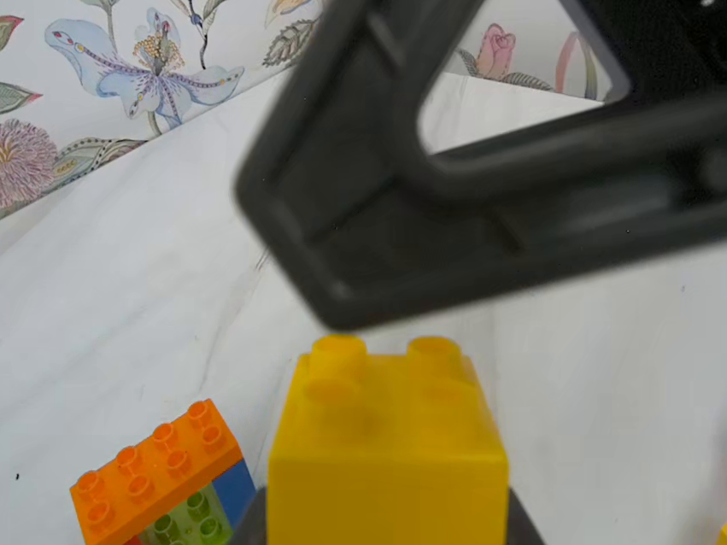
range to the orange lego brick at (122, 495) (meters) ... 0.23
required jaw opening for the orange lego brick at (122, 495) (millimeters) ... 30
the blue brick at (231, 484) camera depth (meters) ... 0.25
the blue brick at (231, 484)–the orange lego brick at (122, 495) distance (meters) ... 0.04
